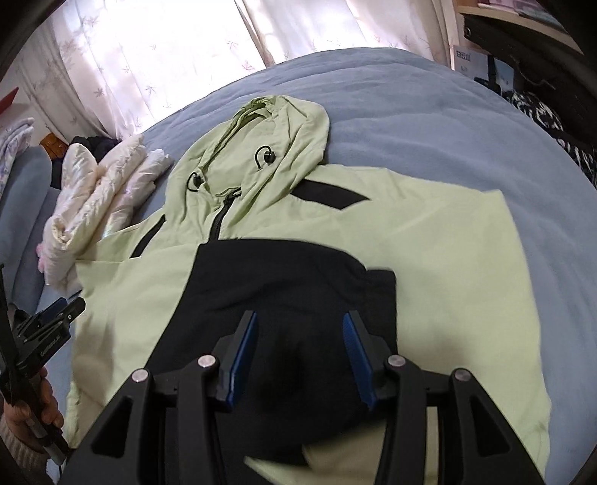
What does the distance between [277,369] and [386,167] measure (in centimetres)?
22.1

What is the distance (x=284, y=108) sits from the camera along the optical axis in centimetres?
37.3

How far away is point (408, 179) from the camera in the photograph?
212mm

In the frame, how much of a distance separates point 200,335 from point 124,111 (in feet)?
4.545

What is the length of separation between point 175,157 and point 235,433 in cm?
51.2

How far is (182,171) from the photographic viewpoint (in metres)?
0.318

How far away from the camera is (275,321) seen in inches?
6.13

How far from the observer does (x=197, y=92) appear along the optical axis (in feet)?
2.950

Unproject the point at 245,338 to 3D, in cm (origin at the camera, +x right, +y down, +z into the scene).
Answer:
(-2.3, 4.1, 9.3)

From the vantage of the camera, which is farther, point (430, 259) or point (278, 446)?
point (430, 259)

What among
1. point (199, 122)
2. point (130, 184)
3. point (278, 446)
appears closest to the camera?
point (278, 446)

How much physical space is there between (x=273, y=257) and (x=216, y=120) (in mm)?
474

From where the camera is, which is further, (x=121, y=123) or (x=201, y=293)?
(x=121, y=123)

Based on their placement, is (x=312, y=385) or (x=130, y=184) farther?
(x=130, y=184)

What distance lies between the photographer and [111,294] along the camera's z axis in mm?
236

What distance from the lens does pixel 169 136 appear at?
57.4 centimetres

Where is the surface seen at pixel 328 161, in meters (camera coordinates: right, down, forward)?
(0.035, -0.096, 0.263)

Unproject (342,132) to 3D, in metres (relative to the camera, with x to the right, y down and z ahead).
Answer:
(0.061, -0.156, 0.298)

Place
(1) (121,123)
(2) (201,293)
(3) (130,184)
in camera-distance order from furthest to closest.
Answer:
(1) (121,123) > (3) (130,184) > (2) (201,293)

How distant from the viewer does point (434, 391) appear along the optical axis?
0.060 m

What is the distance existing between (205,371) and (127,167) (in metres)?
0.417

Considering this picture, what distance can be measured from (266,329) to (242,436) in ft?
0.262

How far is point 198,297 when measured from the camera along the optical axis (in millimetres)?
191
